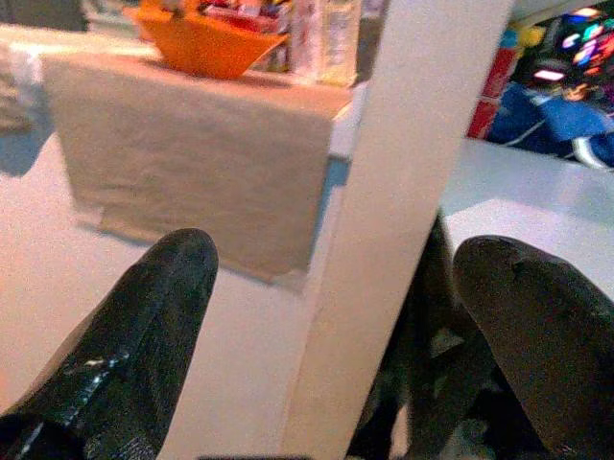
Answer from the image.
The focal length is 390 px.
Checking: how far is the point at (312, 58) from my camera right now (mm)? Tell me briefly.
The point at (312, 58) sits 700 millimeters from the camera.
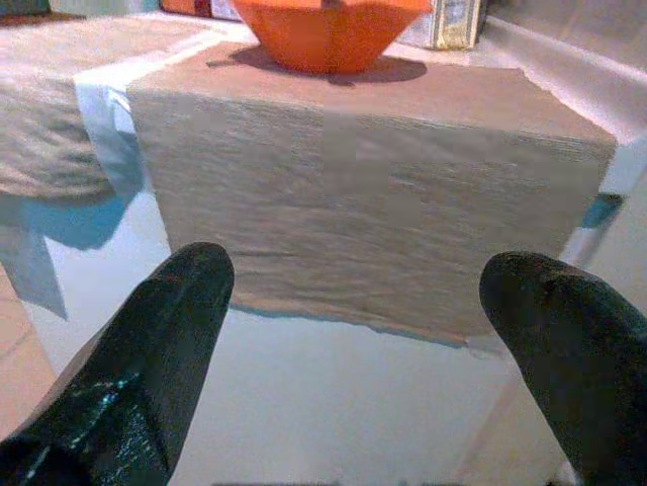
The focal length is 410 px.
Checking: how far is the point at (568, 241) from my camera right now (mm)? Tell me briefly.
The point at (568, 241) sits 309 millimeters from the camera.
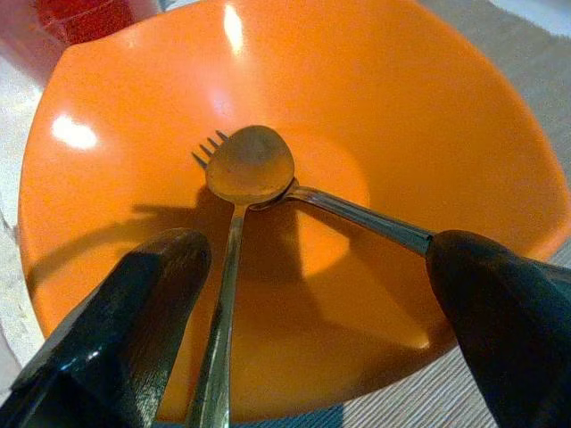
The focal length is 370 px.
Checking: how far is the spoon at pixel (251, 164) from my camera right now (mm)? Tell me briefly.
The spoon at pixel (251, 164) sits 172 millimeters from the camera.
